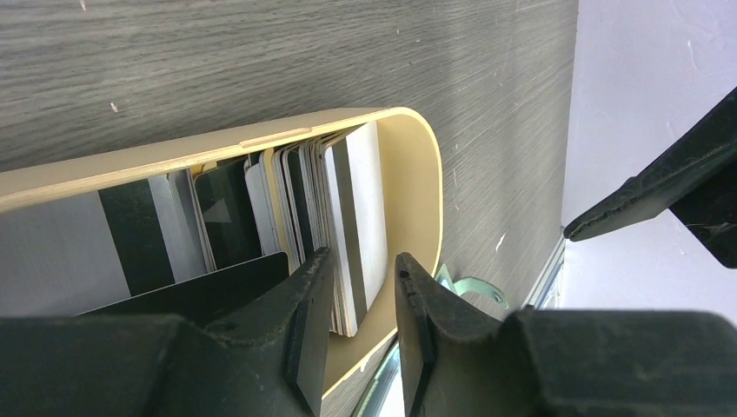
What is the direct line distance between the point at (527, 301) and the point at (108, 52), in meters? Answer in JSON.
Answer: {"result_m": 0.577}
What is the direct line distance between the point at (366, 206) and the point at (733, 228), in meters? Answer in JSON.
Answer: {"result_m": 0.170}
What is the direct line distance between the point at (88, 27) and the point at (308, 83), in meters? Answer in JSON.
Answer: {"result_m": 0.082}
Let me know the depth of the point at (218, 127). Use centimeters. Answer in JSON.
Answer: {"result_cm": 13.7}
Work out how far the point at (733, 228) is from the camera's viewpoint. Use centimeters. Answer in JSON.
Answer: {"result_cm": 17.2}
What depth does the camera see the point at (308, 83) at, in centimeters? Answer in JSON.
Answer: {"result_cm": 16.7}
